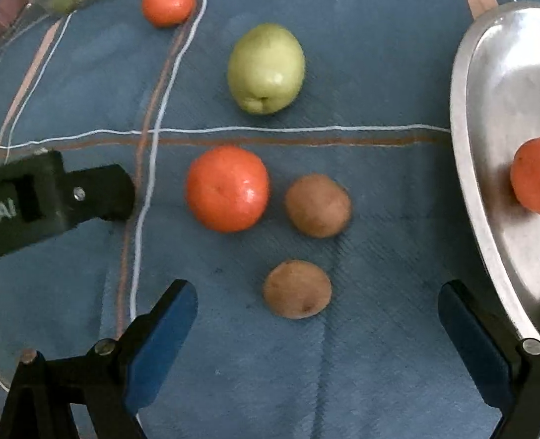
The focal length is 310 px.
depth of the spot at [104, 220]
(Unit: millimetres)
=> Looks like 156 millimetres.
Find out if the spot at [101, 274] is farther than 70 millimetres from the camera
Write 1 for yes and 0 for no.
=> 1
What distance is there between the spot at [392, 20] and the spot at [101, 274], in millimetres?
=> My estimate is 222 millimetres.
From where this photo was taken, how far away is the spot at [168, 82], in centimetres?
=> Around 16.7 centimetres.
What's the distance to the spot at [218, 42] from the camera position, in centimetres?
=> About 16.6 centimetres from the camera.
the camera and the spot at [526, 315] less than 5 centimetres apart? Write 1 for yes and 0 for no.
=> 0
